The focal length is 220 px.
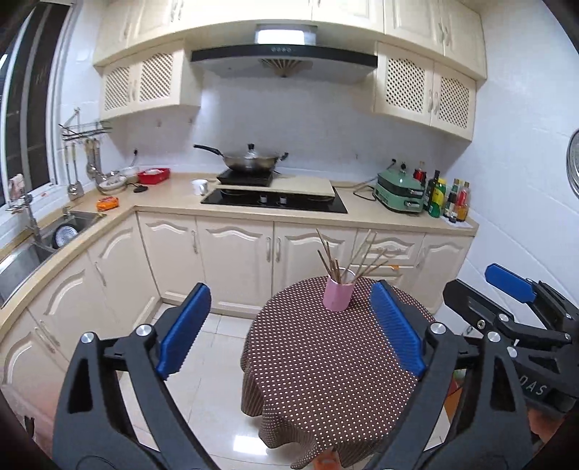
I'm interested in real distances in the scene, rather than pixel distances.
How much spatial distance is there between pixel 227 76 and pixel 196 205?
35.35 inches

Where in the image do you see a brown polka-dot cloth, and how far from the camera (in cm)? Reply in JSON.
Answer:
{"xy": [326, 361], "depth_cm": 45.6}

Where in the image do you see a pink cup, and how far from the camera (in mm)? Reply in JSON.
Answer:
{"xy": [338, 297], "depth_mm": 589}

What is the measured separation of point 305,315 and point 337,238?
0.539 metres

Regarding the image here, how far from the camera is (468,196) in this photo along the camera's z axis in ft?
3.550

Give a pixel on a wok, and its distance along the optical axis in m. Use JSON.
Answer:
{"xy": [249, 161], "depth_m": 1.122}

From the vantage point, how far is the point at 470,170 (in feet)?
3.550

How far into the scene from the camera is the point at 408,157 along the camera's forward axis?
1409 mm

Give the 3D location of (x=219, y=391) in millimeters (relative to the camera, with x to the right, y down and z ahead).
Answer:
(-373, 867, 870)

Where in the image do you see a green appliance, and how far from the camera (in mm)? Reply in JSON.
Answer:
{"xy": [399, 191], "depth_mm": 1104}

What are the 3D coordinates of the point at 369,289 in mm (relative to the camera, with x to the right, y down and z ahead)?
(265, 225, 704)

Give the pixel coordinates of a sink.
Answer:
[47, 234]

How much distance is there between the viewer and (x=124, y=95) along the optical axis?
97.8cm

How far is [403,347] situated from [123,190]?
1.700 m

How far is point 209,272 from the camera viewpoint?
1.194m

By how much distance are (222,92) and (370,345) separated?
1.593 m

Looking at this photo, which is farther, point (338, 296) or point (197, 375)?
point (197, 375)

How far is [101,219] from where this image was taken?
32.21 inches

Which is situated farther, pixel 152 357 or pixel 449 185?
pixel 449 185

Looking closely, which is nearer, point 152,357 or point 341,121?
point 152,357

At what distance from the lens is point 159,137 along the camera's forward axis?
1401 mm

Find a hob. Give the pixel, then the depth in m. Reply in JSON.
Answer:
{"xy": [275, 199], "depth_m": 1.130}

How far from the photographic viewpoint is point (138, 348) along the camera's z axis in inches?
2.45
